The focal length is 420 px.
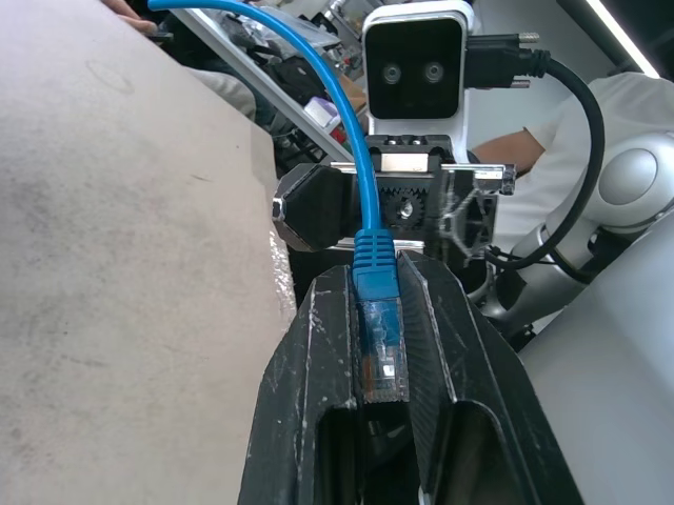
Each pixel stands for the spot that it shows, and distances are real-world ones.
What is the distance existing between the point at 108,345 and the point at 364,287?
182 mm

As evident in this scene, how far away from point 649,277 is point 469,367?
0.213m

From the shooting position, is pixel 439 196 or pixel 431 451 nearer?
pixel 431 451

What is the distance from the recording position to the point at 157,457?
19.4 cm

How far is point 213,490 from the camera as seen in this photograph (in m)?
0.201

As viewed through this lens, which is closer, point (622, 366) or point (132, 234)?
point (622, 366)

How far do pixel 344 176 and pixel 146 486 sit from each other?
0.160 m

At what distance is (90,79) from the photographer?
0.401 m

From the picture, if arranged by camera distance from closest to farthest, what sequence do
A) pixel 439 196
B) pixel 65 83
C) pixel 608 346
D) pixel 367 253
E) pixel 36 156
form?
pixel 367 253
pixel 439 196
pixel 608 346
pixel 36 156
pixel 65 83

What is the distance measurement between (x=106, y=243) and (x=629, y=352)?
0.306 metres

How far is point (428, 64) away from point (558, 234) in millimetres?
109

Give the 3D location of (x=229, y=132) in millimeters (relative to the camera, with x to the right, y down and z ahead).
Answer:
(-154, -175, 597)

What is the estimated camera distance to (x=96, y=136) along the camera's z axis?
343mm

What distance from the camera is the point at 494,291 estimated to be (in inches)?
12.43

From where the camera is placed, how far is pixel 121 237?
11.15 inches

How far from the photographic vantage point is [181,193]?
1.249 feet

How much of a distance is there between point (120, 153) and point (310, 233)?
0.286m

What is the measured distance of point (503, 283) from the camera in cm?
31.3

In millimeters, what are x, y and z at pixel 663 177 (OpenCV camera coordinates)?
(202, -47, 253)

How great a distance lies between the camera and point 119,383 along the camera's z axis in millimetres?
206

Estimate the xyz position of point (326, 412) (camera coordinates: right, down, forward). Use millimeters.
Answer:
(-1, 23, 59)

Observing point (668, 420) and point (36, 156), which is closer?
point (668, 420)

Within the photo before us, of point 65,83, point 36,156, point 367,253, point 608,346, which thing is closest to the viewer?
point 367,253
